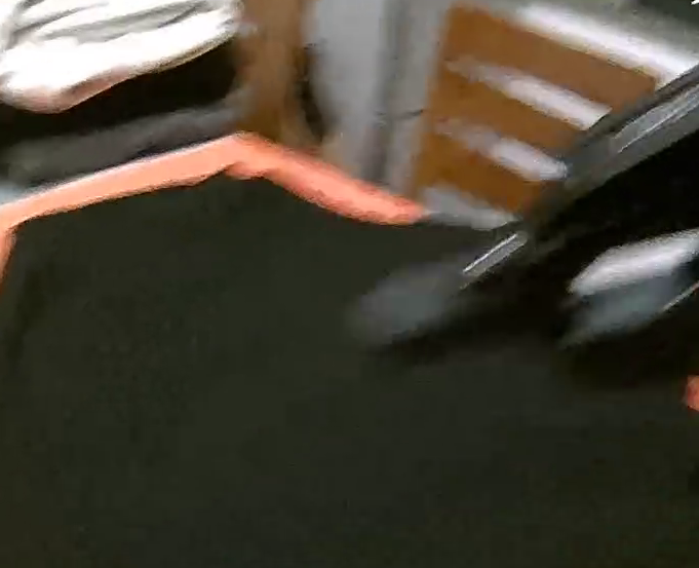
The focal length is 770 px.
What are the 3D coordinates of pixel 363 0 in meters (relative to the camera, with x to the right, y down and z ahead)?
(0.047, -0.542, 1.406)

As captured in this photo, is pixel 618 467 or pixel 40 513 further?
pixel 618 467

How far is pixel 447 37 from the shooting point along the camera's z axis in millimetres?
1274

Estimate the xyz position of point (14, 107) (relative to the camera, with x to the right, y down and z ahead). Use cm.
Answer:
(-26.4, -15.4, 57.8)

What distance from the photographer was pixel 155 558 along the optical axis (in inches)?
11.40

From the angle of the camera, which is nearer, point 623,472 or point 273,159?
point 623,472

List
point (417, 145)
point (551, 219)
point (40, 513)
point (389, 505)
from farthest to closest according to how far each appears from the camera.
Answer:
1. point (417, 145)
2. point (389, 505)
3. point (40, 513)
4. point (551, 219)

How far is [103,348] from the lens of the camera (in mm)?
404

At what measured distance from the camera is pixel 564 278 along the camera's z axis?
19.4 centimetres

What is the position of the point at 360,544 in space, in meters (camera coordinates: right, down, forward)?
(0.007, 0.111, 0.318)

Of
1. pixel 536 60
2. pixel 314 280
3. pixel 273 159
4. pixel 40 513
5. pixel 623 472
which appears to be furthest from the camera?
pixel 536 60

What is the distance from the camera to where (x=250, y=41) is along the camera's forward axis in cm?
126.4

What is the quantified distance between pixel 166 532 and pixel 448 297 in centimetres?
17.9

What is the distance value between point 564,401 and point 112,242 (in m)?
0.30

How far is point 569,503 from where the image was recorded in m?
0.36

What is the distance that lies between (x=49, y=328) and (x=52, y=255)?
74 mm

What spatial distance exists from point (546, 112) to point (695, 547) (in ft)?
3.06

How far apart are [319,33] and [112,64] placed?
0.95 metres

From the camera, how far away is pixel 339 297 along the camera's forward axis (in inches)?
19.45

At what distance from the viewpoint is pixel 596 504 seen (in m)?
0.37

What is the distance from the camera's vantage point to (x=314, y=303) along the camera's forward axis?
0.48 meters

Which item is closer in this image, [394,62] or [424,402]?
[424,402]

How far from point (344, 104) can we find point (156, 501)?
4.205 ft
